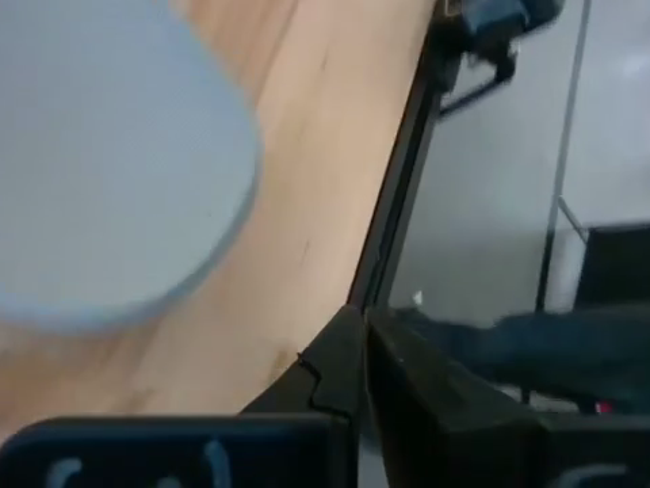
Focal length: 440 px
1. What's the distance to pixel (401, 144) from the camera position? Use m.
0.209 m
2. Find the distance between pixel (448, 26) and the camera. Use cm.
21.3 cm
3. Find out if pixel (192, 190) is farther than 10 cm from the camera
Yep
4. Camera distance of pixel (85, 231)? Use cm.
13.4 cm
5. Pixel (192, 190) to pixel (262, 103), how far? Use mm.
46 mm
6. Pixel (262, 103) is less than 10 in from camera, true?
Yep
